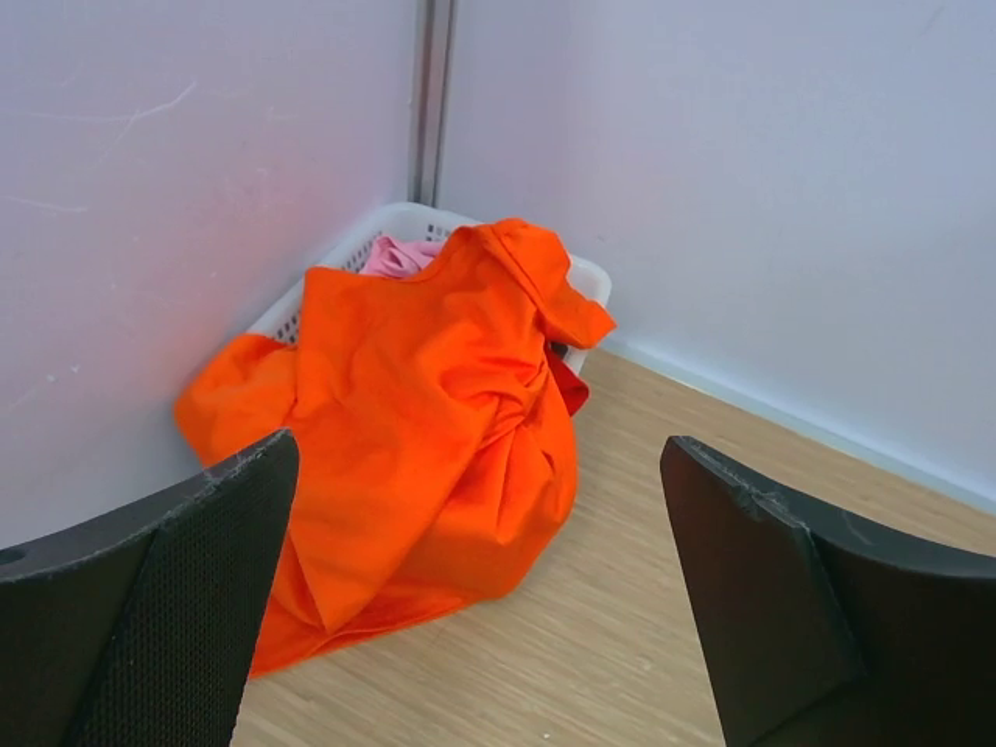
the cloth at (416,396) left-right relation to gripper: Left.
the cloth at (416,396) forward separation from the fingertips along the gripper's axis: 19.0 cm.
